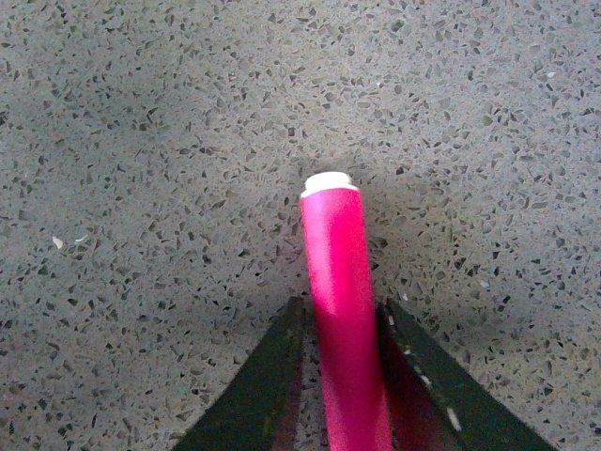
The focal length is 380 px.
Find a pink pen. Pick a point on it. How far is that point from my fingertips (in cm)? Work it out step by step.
Where the fingertips would meet: at (330, 314), depth ≈ 10.0 cm
Pink pen: at (358, 422), depth ≈ 8.7 cm
Ahead = object depth − fingertip depth = 8.7 − 10.0 = -1.3 cm
Right of the fingertips ≈ 0.6 cm
Down from the fingertips ≈ 2.3 cm
Total distance = √(ahead² + right² + down²) = √((-1.3)² + 0.6² + 2.3²) = 2.7 cm
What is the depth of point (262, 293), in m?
0.104
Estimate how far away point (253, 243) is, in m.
0.105
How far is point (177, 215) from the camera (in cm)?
10.5
